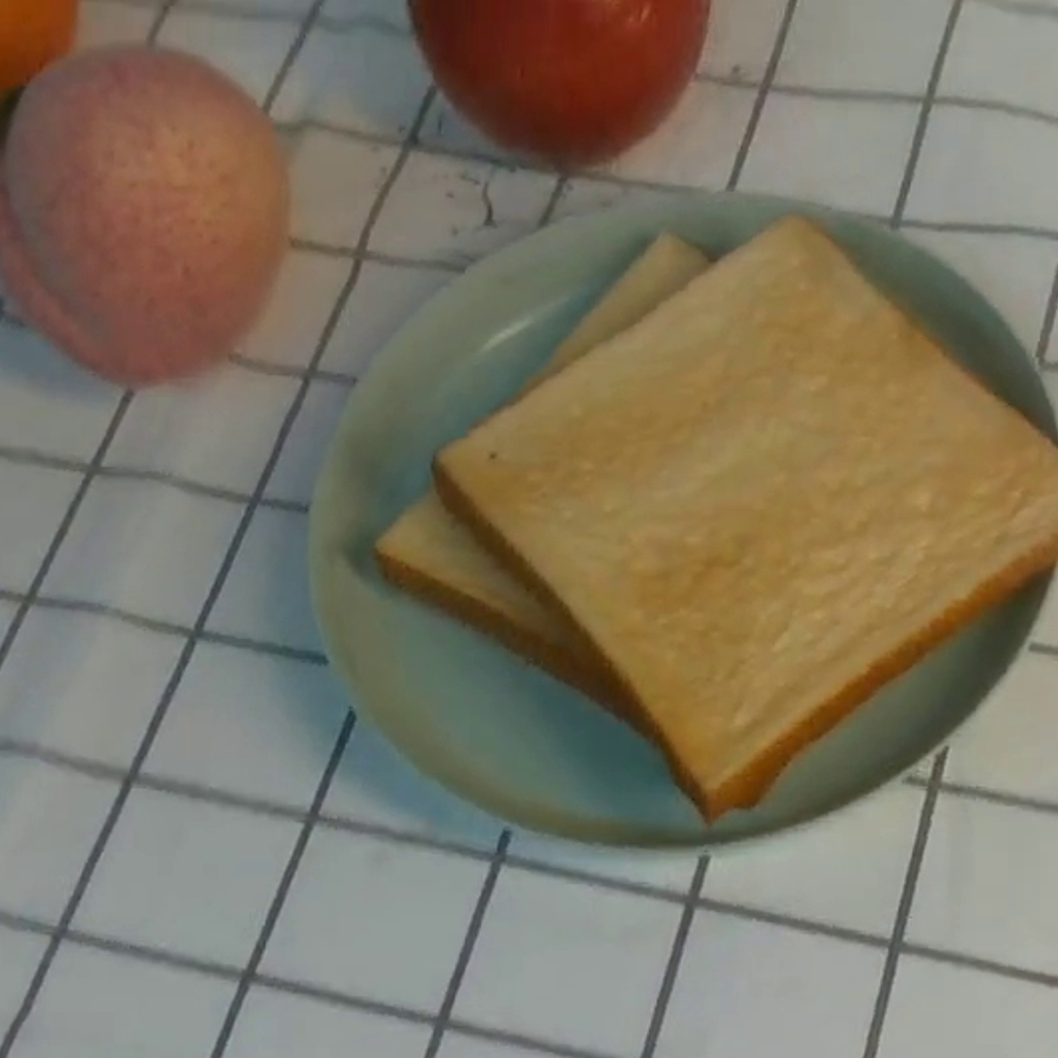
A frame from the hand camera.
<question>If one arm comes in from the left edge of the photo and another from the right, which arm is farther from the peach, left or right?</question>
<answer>right</answer>
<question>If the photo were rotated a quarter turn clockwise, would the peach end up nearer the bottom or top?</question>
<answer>top</answer>
